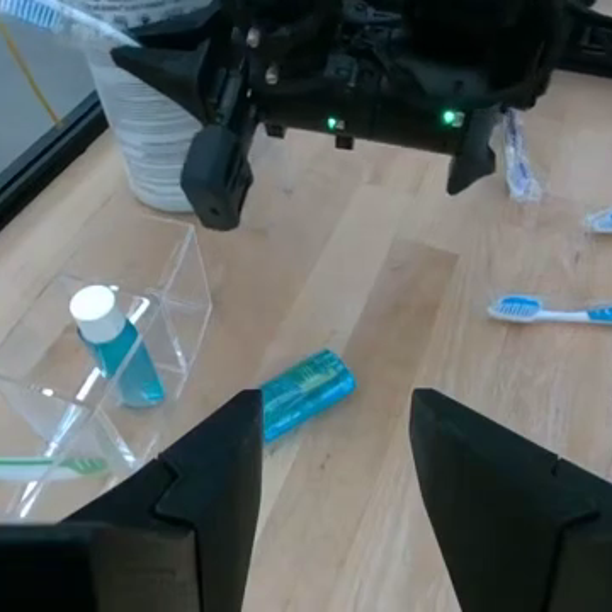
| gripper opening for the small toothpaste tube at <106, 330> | 2.5 cm. |
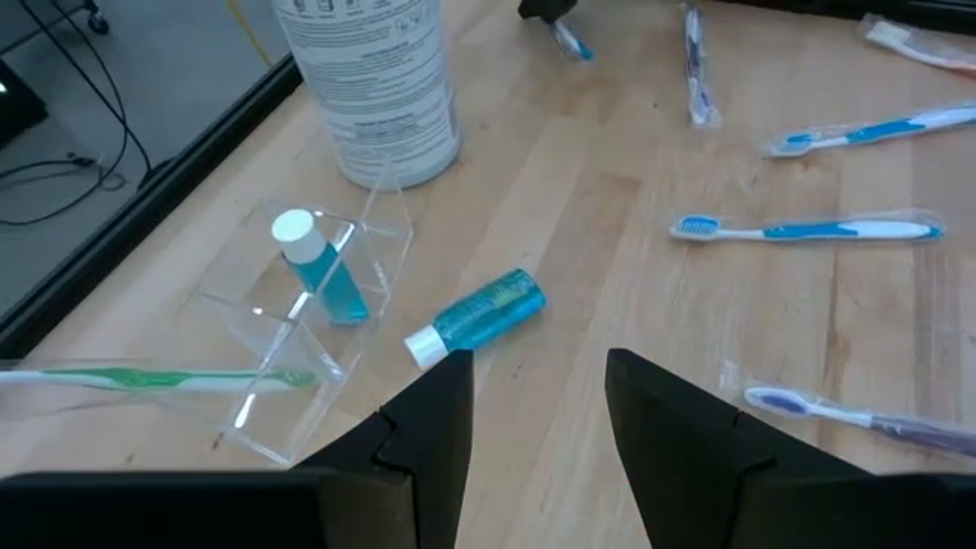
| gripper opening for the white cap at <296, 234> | 2.0 cm. |
